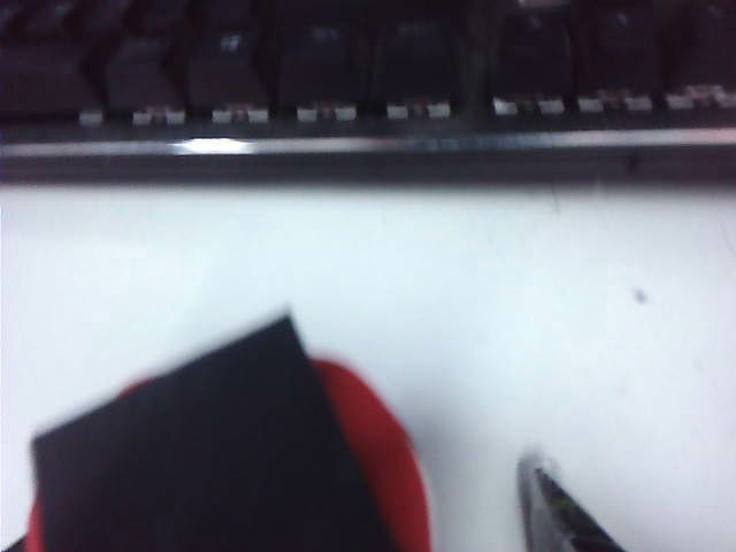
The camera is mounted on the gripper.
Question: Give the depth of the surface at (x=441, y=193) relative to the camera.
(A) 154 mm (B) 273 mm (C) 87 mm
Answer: A

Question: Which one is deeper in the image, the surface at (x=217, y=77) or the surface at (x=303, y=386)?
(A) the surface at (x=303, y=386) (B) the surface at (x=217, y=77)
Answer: B

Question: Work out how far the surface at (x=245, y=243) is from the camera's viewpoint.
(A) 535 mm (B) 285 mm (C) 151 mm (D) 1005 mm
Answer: C

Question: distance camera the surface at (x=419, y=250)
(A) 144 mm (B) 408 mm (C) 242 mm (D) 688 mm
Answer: A

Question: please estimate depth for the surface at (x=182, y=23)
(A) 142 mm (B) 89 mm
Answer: A

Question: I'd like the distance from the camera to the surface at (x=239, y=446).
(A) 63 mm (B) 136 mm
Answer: A

